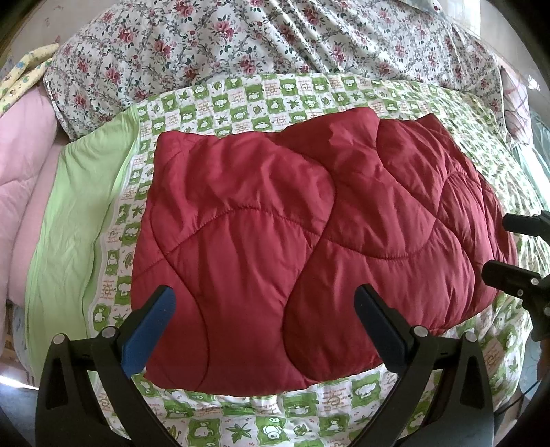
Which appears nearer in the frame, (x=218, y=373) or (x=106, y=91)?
(x=218, y=373)

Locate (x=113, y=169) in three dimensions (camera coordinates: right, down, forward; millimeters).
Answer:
(-366, -136, 403)

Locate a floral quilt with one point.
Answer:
(241,37)

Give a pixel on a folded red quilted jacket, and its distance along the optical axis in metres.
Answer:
(309, 233), 0.173 metres

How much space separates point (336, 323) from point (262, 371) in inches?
2.70

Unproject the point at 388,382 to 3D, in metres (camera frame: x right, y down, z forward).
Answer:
(0.152, 0.192, 0.172)

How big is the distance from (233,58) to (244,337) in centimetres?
50.5

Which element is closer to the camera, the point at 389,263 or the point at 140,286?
the point at 389,263

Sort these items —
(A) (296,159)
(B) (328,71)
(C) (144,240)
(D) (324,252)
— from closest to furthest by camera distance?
1. (D) (324,252)
2. (C) (144,240)
3. (A) (296,159)
4. (B) (328,71)

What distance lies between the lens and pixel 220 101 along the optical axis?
421 mm

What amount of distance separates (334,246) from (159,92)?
0.534 meters

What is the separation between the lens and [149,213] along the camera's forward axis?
20.1 cm

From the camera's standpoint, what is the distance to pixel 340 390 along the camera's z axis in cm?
17.8

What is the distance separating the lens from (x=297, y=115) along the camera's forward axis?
1.330 ft

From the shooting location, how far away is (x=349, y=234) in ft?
0.541

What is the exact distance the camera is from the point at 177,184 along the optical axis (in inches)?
8.04

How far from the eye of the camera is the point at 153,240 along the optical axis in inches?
7.28

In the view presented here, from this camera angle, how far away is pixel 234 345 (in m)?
0.143

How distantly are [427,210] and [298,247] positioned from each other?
13.6cm
